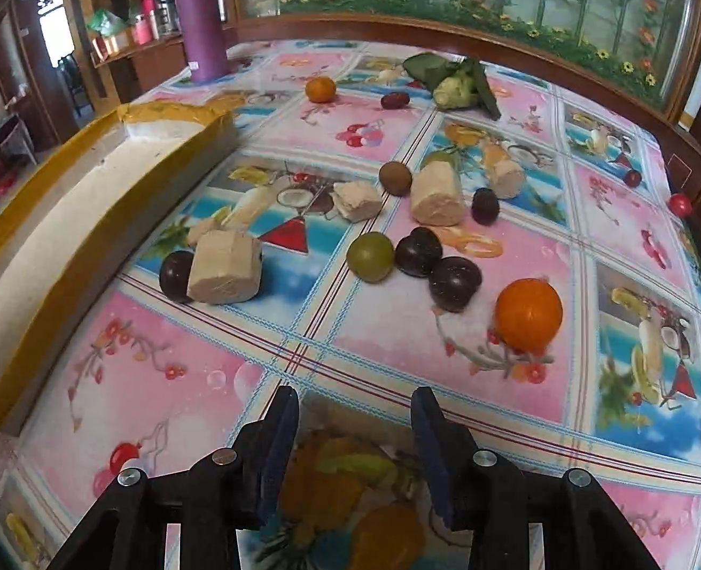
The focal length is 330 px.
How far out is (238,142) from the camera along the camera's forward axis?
0.855ft

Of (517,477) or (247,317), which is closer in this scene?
(517,477)

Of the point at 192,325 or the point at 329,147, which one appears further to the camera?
the point at 329,147

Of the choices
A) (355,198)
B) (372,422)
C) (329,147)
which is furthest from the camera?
(329,147)

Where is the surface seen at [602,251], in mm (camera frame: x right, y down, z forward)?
(189, -29, 193)

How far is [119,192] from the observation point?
23.4 cm

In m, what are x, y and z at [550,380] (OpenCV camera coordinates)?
(0.102, 0.046, 0.139)

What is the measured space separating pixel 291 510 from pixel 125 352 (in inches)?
4.77

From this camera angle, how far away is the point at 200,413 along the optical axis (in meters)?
0.131

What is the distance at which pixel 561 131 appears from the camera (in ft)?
1.009

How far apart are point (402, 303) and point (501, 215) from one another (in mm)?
106

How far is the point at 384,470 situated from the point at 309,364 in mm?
58

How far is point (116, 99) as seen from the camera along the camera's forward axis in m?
1.447

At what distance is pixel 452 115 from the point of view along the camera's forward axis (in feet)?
0.995

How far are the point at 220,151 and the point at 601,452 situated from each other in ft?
1.060

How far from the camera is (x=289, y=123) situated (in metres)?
0.284

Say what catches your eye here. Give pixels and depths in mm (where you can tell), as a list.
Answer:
- green plum [370, 256]: 162 mm
- small red fruit [680, 203]

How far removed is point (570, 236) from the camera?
0.200m
